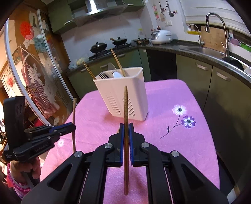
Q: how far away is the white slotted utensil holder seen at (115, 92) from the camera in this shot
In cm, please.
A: About 26.5 centimeters.
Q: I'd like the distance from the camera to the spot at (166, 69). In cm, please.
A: About 100.5 centimeters.
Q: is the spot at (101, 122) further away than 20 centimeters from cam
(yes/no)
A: Yes.
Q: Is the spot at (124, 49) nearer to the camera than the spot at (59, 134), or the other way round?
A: The spot at (59, 134).
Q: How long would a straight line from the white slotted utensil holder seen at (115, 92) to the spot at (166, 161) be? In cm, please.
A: About 22.3 centimeters.
